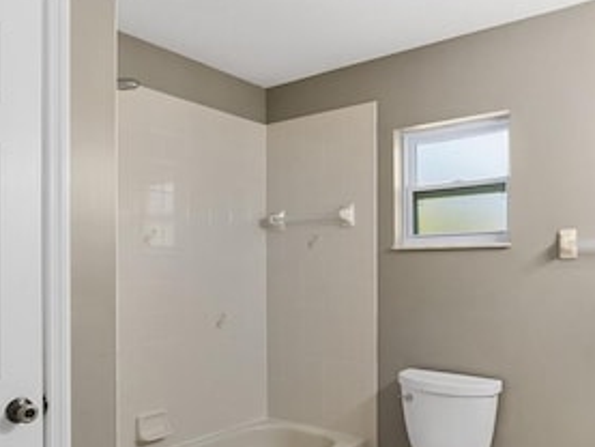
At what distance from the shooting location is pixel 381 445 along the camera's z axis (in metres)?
2.44

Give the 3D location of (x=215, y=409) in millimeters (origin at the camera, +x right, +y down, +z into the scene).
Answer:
(-412, 1007, 2741)

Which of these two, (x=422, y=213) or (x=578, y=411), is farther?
(x=422, y=213)

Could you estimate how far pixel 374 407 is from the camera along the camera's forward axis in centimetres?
249

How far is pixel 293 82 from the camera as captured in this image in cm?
305

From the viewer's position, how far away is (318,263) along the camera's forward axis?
111 inches

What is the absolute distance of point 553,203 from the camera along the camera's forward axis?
204 centimetres

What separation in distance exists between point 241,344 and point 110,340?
142cm

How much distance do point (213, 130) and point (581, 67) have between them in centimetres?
179

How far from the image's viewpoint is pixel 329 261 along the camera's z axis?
9.09 feet

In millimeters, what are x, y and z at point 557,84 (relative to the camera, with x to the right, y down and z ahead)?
(1092, -565, 2076)

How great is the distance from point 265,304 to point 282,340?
248 millimetres

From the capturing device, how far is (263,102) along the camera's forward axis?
317 cm

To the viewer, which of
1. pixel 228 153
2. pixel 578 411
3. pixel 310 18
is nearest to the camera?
pixel 578 411

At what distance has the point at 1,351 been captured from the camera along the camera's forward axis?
4.38 feet

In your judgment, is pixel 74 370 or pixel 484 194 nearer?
pixel 74 370

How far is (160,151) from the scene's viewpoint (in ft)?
8.70

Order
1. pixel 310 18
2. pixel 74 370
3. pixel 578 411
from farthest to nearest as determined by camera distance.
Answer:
1. pixel 310 18
2. pixel 578 411
3. pixel 74 370

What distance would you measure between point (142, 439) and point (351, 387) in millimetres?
1028

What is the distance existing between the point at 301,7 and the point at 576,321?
1705mm

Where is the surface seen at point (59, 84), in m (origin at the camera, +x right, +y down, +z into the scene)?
(-0.60, -0.35, 1.48)

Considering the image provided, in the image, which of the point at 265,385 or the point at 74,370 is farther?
the point at 265,385

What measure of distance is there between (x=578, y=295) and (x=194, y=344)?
186 centimetres
